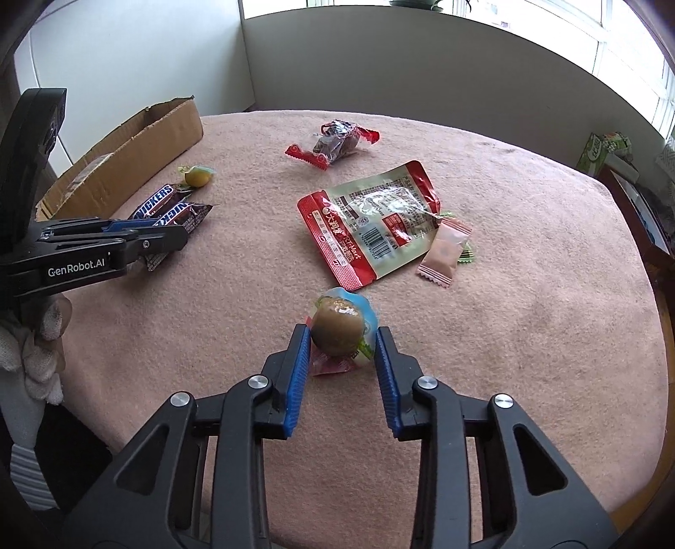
Question: Find the distance between the red-and-beige pouch @ (369,225) and the small pink sachet @ (439,264). Use mm.
Answer: 50mm

Question: Which has more distance from the camera: the brown snack @ (338,327) or the small pink sachet?
Answer: the small pink sachet

Question: From this photo, how wide is the brown snack @ (338,327) in mm?
Answer: 24mm

Question: Could you estimate how far the red-and-beige pouch @ (369,225) is from the camera in mm?
Answer: 162mm

